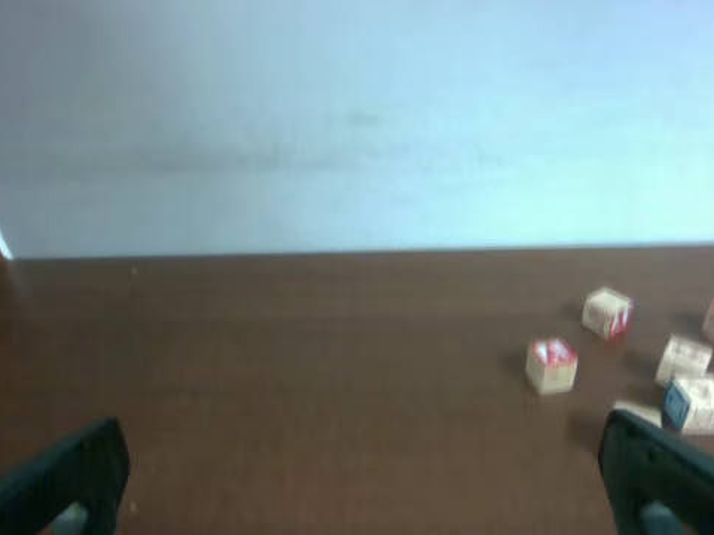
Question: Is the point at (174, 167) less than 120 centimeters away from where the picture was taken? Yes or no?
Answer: yes

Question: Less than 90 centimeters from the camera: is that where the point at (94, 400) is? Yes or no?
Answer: yes

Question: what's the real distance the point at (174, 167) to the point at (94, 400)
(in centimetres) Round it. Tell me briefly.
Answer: About 30 centimeters apart.

